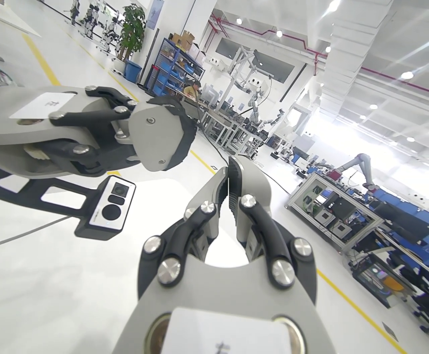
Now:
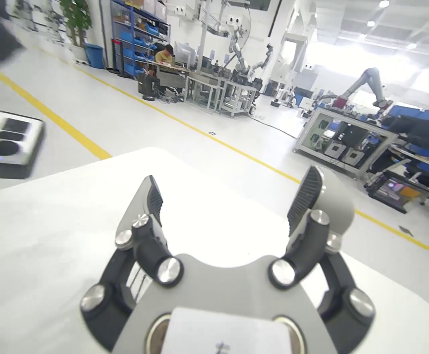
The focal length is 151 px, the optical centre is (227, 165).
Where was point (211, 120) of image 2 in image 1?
[216, 154]
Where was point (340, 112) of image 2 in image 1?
[333, 183]
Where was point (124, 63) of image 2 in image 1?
[154, 85]
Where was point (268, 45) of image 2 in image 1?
[280, 110]
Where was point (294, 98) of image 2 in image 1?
[292, 155]
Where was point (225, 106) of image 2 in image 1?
[231, 146]
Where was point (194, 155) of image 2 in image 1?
[192, 185]
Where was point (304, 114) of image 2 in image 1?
[298, 172]
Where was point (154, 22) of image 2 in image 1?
[192, 64]
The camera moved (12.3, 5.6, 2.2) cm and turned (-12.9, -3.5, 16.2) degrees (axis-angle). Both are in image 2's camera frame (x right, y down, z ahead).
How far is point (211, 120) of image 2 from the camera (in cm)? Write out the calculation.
Match in image 1: (216, 154)
Lens distortion: small
With the camera's turn undone = (216, 154) rotated by (12.9, 3.5, -16.2) degrees = (217, 122)
Disparity in x = 217 - 211 = 6 px, too small to triangulate
Depth: about 339.9 cm
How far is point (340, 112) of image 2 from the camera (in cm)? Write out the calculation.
Match in image 1: (333, 183)
Lens distortion: small
With the camera's turn undone = (333, 183) rotated by (12.9, 3.5, -16.2) degrees = (346, 115)
Disparity in x = 346 - 340 = 6 px, too small to triangulate
Depth: about 264.5 cm
